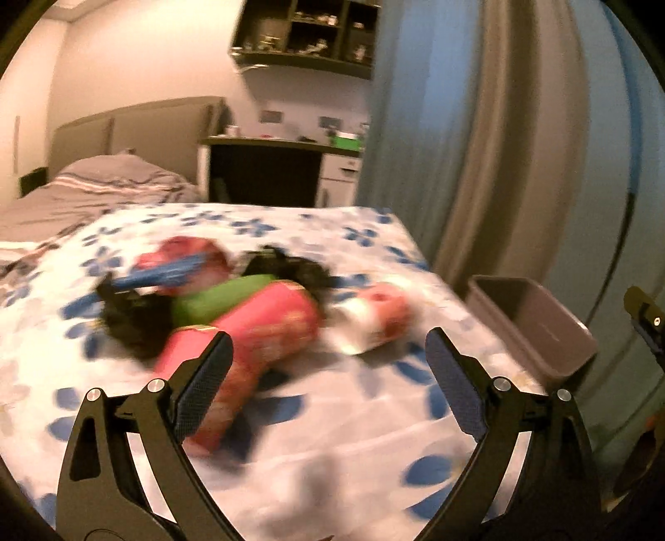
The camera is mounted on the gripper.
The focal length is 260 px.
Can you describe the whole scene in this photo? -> A black two-fingered gripper reaches toward a jumble of red, green, blue, dark and white items on a white cloth with a blue flower pattern. Behind it are a bed with a padded headboard, a desk and a dark wall shelf. Blue and tan curtains hang on the right, near an open bin.
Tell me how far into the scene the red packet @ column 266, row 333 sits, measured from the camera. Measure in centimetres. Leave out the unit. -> 20
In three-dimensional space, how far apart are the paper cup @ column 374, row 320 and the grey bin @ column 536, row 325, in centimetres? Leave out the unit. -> 43
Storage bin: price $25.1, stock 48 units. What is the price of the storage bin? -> $25.1
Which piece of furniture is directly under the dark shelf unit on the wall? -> The desk
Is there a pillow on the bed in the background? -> Yes, there is.
